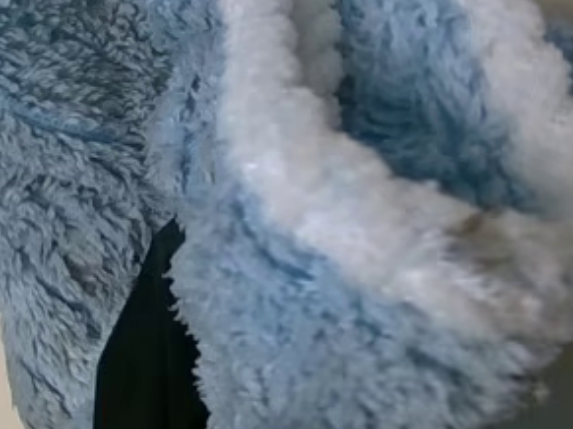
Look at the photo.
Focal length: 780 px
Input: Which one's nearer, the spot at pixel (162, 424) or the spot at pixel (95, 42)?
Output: The spot at pixel (162, 424).
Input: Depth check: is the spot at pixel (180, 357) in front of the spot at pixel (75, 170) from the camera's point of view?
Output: Yes.
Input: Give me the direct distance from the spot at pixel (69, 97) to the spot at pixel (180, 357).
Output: Roughly 5.6 cm.
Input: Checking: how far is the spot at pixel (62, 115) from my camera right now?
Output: Roughly 13.0 cm.
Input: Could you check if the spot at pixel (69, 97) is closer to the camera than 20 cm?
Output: Yes.
